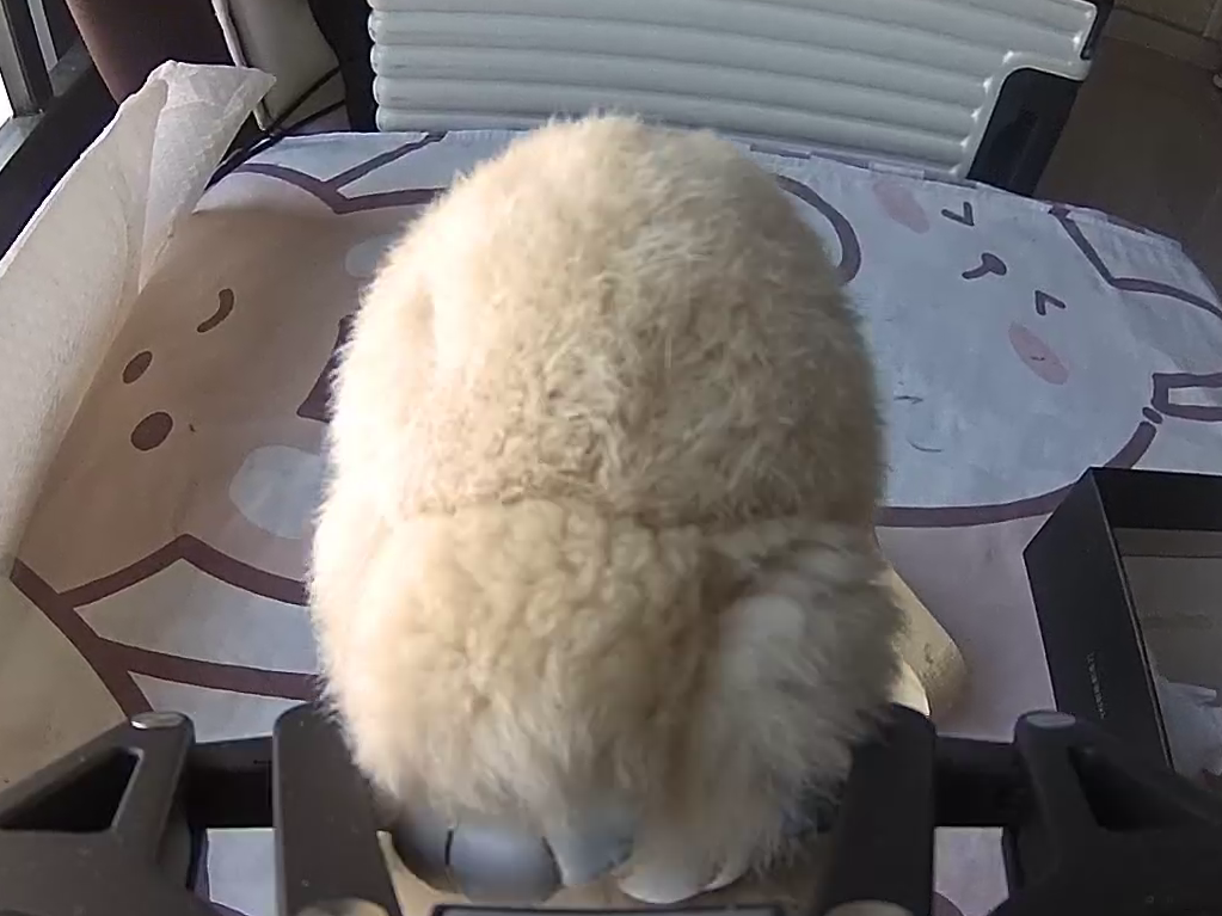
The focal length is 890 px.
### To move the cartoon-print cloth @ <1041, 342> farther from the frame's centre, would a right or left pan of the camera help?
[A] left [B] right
[A] left

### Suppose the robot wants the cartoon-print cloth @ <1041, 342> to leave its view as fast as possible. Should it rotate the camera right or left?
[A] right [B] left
[B] left

